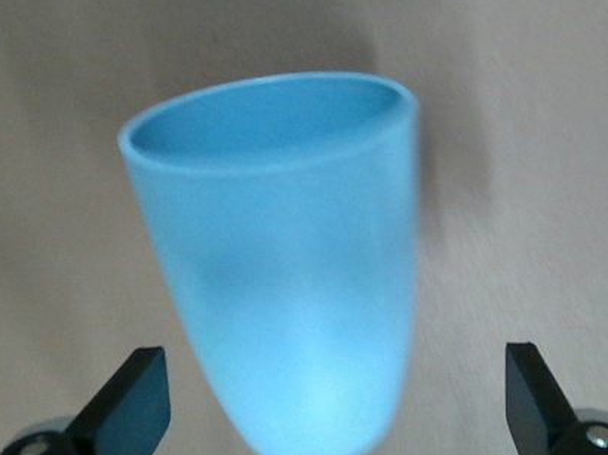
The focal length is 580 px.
Prompt: What's the image-vertical offset of the cup at <275, 181> from the gripper's line in the wrist camera, in cm? Round it. Format: JSON Count up as positive.
Response: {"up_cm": 6}

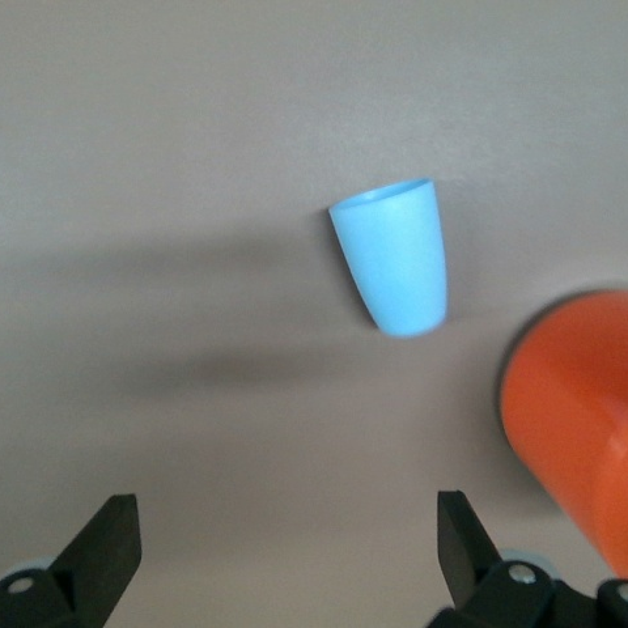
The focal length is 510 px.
Prompt: What's the image-vertical offset of the cup at <387, 228> from the gripper's line in the wrist camera, in cm? Round it. Format: JSON Positive means up.
Response: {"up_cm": 10}

